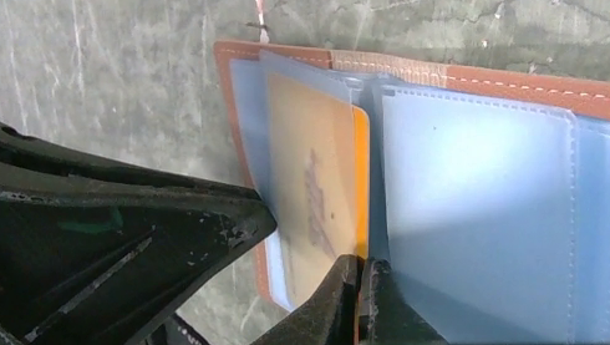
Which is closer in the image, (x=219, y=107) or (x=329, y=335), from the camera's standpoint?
(x=329, y=335)

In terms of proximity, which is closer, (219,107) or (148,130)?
(219,107)

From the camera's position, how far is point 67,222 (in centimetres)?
16.3

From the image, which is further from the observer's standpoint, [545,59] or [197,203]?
[197,203]

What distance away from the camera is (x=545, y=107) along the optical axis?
0.337 feet

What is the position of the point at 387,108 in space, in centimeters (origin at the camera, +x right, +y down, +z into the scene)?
(2.1, -1.6, 13.7)

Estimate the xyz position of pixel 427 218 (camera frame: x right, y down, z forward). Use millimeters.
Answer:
(31, 12, 133)

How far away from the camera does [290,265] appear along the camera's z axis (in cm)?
19.2

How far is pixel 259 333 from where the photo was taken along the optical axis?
0.250m

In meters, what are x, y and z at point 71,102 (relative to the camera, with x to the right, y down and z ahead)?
(-0.147, -0.044, 0.374)

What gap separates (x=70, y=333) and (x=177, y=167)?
0.111m

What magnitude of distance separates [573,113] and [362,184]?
0.061 meters

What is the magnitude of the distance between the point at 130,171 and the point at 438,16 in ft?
0.362

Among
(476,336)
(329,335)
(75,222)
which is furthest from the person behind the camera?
(75,222)

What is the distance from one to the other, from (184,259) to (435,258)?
0.087 meters

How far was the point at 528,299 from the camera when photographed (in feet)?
0.367

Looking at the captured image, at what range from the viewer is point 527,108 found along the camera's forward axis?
0.106 metres

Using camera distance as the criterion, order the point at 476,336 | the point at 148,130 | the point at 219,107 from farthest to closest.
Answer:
the point at 148,130
the point at 219,107
the point at 476,336

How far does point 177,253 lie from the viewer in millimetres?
180

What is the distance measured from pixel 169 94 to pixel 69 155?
0.079m

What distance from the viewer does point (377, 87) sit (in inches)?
5.52

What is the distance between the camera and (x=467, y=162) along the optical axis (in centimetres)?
11.9

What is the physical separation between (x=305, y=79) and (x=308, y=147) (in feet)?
0.067
